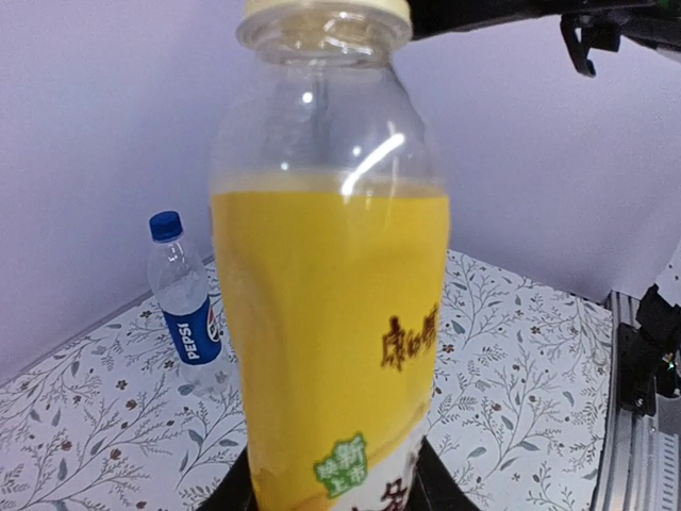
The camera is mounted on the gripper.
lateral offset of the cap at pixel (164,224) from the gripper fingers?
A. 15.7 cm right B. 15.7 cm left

B

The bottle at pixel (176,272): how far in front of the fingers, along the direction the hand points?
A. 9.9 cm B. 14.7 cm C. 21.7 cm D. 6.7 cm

C

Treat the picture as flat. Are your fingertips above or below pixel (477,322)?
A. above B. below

B

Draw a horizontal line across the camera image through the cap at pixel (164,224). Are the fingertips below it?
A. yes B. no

A

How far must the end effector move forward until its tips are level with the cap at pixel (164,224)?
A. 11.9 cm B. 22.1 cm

B

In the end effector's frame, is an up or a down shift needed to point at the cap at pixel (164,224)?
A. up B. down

B

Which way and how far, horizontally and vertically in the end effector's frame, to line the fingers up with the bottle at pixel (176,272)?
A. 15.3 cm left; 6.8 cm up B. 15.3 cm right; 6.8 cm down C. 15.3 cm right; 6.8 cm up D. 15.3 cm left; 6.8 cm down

D

